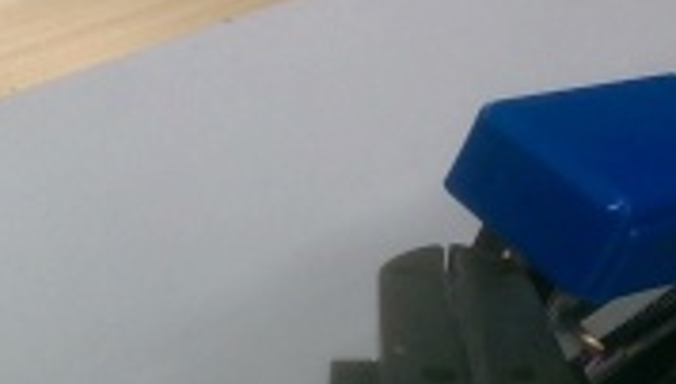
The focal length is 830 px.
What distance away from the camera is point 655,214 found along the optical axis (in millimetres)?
83

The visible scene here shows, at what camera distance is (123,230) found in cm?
19.0

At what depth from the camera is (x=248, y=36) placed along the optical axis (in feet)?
0.823

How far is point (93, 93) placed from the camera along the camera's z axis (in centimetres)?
23.0

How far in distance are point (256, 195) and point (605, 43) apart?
0.122m

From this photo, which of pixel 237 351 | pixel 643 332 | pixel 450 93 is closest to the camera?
pixel 643 332

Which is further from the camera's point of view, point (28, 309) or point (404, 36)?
point (404, 36)

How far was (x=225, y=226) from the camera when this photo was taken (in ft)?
0.630

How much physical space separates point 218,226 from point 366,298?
0.040 meters

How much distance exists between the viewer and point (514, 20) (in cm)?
26.1

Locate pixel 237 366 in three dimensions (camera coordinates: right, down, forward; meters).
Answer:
(-0.020, 0.035, 0.162)

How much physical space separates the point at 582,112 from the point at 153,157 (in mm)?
137

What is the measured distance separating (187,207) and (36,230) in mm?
34

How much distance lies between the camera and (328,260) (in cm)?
18.4

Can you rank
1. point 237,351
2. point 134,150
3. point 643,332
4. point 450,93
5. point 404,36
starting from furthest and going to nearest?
point 404,36, point 450,93, point 134,150, point 237,351, point 643,332

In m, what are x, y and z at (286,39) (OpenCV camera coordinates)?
(-0.015, -0.045, 0.250)

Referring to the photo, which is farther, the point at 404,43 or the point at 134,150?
the point at 404,43

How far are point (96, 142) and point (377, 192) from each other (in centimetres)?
7.3

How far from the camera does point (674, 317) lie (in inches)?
4.84

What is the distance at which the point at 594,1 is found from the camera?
26.9 centimetres

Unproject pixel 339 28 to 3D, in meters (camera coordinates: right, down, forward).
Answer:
(0.001, -0.049, 0.255)

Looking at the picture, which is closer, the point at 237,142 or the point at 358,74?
the point at 237,142

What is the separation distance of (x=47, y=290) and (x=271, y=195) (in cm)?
5.5
